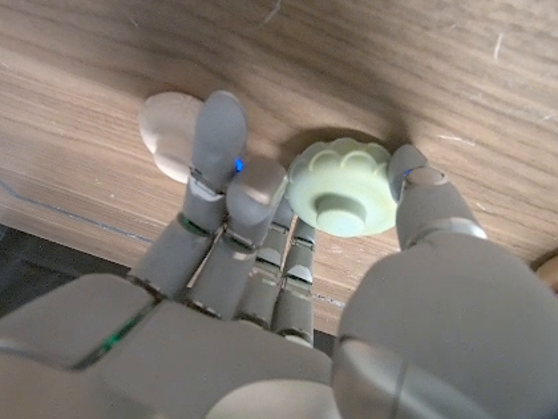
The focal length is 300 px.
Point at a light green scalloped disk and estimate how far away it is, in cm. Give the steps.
Location: (340, 189)
Edges: (334, 142), (346, 237)
Apparent span = sqrt((346 - 334)^2 + (237 - 142)^2) = 96 px
True span: about 4.1 cm
Depth = focal length * true span / apparent span = 300 * 4.1 / 96 = 12.8 cm
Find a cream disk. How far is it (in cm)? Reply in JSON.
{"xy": [165, 133], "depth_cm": 14.6}
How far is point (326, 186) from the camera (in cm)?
13.0
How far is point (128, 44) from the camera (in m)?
0.13
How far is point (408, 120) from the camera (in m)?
0.12
